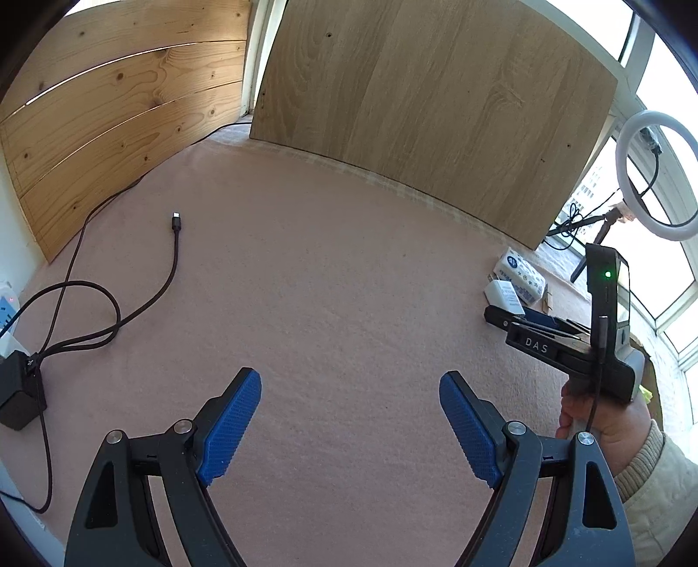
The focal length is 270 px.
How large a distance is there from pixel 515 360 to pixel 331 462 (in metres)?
0.213

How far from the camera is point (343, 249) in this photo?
0.882ft

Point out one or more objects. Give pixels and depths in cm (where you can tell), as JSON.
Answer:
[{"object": "black plug", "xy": [18, 397]}, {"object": "adapter", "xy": [504, 297], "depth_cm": 26.2}, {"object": "ring light", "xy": [655, 175]}, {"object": "tissue pack", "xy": [521, 275], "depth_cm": 29.1}, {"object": "black USB cable", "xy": [175, 257]}]

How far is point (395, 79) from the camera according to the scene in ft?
0.952

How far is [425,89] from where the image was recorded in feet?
0.958

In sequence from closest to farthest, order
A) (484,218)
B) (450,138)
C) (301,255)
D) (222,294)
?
1. (222,294)
2. (301,255)
3. (450,138)
4. (484,218)

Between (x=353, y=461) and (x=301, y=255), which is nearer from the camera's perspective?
(x=353, y=461)

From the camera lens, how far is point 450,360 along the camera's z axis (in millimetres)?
223

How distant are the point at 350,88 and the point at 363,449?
0.439 metres

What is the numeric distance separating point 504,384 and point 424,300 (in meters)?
0.118

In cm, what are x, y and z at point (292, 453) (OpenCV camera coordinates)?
(-3.8, 10.1, 14.9)

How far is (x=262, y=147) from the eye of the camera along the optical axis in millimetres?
367

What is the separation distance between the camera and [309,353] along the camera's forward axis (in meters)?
0.195

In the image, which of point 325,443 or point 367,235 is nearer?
point 325,443

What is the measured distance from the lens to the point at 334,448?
0.159 metres

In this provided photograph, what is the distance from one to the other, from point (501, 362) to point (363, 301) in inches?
6.10

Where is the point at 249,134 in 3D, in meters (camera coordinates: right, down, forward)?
(-0.181, -0.291, 0.392)

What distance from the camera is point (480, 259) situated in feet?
1.074
